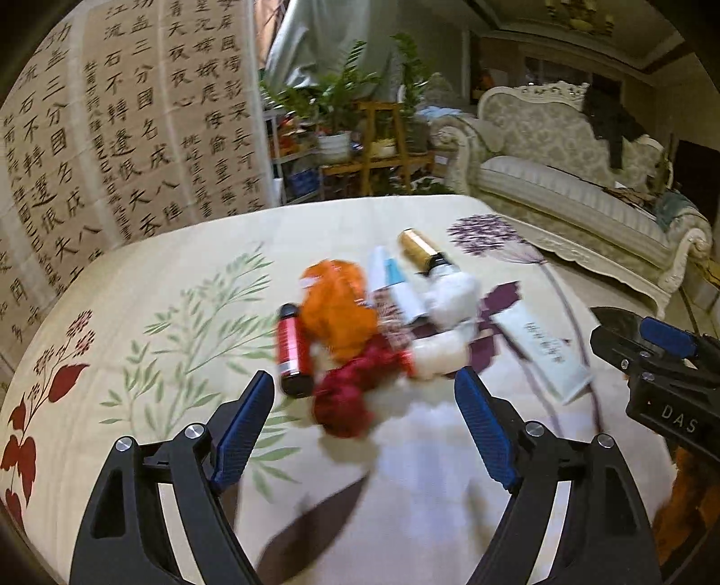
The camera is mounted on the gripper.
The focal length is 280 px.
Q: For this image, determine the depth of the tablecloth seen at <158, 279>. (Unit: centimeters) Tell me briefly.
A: Roughly 27.5 cm.
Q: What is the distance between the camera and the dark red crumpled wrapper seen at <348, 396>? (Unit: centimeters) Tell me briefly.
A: About 13.0 cm from the camera.
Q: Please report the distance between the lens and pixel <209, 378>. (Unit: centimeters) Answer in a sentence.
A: I'd say 17.2 cm.
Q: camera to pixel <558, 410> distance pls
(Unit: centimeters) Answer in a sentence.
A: The camera is 13.8 cm from pixel <558, 410>.
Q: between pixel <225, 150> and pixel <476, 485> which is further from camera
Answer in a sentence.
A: I think pixel <225, 150>.
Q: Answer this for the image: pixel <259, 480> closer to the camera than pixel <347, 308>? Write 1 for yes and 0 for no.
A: 1
